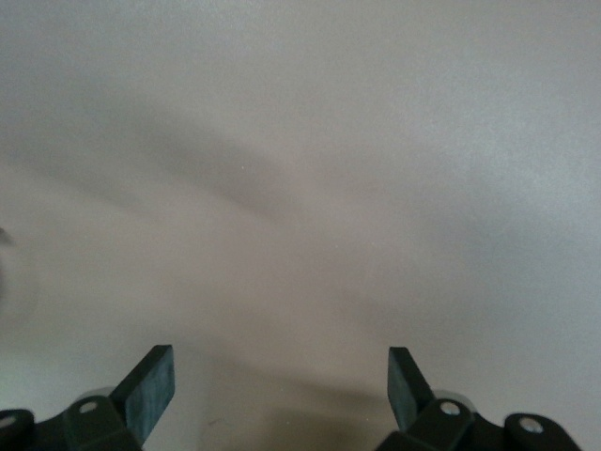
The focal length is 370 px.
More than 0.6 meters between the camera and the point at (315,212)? no
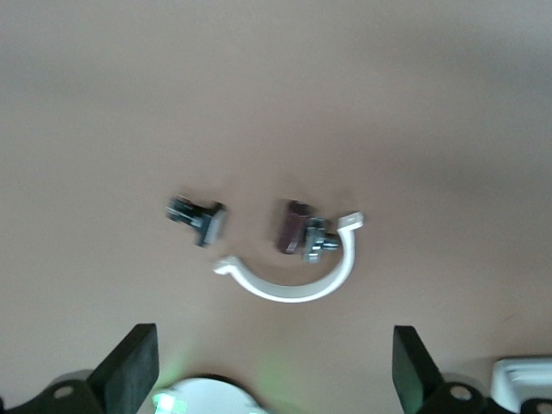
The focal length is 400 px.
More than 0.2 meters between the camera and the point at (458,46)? yes
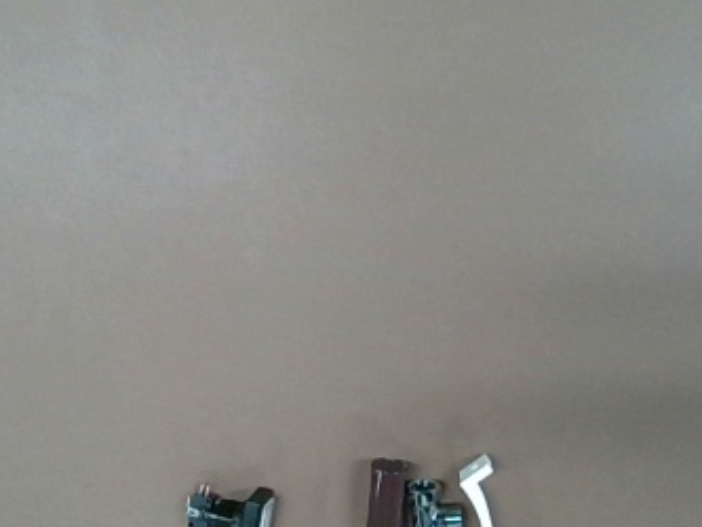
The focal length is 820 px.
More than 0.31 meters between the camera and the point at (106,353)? yes
